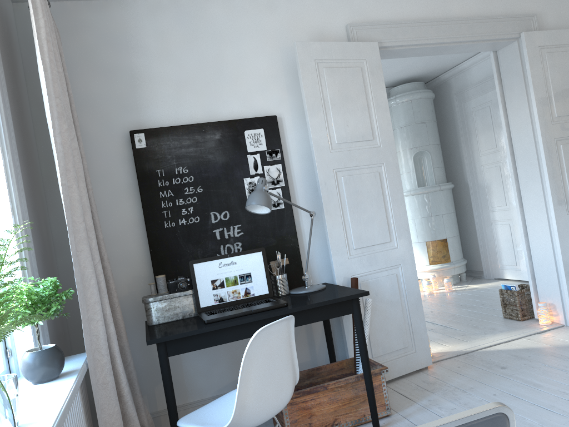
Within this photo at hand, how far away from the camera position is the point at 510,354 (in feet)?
11.5

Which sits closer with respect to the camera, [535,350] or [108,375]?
[108,375]

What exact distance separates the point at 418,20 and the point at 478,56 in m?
2.75

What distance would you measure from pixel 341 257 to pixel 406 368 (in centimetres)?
92

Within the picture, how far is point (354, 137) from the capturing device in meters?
3.36

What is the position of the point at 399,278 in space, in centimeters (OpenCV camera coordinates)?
(80, 39, 344)

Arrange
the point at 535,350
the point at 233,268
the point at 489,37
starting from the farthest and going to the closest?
the point at 489,37, the point at 535,350, the point at 233,268

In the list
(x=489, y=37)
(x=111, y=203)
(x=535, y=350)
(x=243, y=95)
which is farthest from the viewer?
(x=489, y=37)

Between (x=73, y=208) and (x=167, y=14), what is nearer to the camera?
(x=73, y=208)

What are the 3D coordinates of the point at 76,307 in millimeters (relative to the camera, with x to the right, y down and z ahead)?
(-1238, 505, 2939)

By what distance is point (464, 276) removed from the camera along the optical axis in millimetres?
6623

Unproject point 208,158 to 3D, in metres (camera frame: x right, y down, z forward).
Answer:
(-0.48, -0.41, 3.14)

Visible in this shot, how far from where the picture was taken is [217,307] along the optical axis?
9.15 feet

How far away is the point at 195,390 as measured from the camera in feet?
10.2

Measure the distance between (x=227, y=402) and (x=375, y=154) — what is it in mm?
1965

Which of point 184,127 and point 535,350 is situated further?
point 535,350

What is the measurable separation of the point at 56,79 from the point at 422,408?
2587 mm

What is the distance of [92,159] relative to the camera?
300 centimetres

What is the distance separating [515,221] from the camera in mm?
5889

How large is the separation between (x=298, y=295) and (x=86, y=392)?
48.3 inches

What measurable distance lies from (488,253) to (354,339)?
403 cm

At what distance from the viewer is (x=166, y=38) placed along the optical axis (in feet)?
10.4

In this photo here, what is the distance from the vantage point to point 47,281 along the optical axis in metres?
1.87
